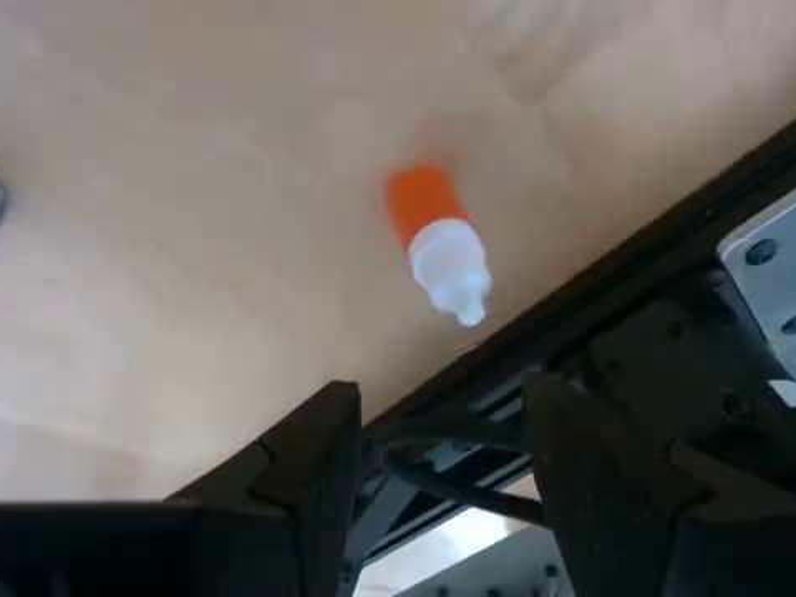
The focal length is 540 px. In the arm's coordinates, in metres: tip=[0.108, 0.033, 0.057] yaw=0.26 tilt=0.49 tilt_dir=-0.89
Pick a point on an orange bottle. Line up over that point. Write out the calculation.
Orange bottle: pixel (435, 241)
Going straight down, the gripper lands at: (399, 257)
Error right in the image ~ 0.007 m
Error up in the image ~ 0.008 m
Image right, in the arm's axes = (cos(yaw), sin(yaw)) = (cos(0.26), sin(0.26)) = (0.966, 0.257)
Image up, in the arm's axes = (-sin(yaw), cos(yaw)) = (-0.257, 0.966)
Move = error right * image right + error up * image up = 0.007 * (0.966, 0.257) + 0.008 * (-0.257, 0.966) = (0.005, 0.010) m
Target = tip + move = (0.108, 0.033) + (0.005, 0.010) = (0.113, 0.043) m
Length of the move = sqrt(0.005**2 + 0.010**2) = 0.011 m
Lined up already (within 0.02 m)? 0.011 < 0.02, so yes
